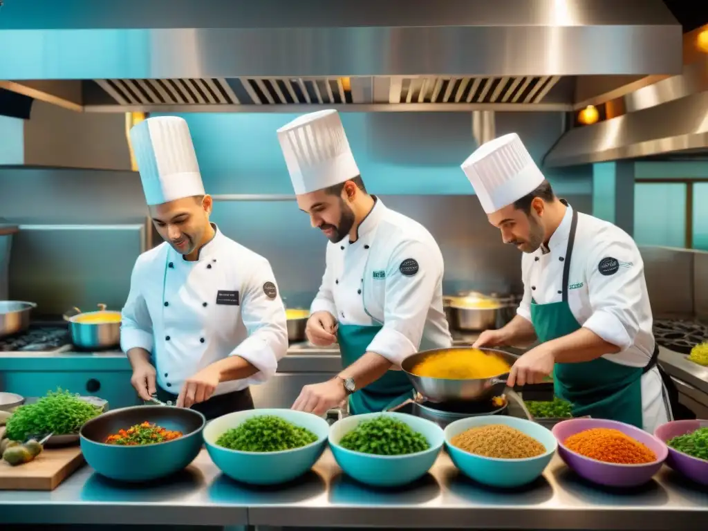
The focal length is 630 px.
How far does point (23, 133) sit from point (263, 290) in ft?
4.62

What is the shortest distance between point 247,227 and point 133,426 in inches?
107

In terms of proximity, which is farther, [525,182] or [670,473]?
[525,182]

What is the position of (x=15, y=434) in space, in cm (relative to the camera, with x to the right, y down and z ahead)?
(-86, 43, 159)

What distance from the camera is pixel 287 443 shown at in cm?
143

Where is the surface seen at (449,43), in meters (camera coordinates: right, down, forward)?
(0.29, -0.67, 1.89)

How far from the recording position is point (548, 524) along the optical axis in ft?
4.30

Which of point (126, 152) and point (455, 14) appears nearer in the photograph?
point (455, 14)

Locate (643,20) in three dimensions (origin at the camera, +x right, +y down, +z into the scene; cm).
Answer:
(88, -74, 190)

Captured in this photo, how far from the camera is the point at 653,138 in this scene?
103 inches

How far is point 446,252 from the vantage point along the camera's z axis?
4148mm

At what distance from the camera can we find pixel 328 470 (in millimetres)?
1507

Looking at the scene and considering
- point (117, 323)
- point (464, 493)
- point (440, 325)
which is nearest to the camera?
point (464, 493)

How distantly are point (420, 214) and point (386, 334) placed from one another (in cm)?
214

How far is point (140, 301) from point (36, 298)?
78.6 inches

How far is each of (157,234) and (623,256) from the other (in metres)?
3.00

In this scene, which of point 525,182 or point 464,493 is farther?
point 525,182

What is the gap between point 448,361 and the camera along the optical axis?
1891 mm

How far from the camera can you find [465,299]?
384 centimetres

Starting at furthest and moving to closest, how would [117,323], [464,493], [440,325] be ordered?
1. [117,323]
2. [440,325]
3. [464,493]

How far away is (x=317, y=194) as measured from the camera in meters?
2.29

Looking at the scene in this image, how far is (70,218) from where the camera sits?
407 centimetres

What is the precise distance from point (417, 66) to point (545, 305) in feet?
3.43
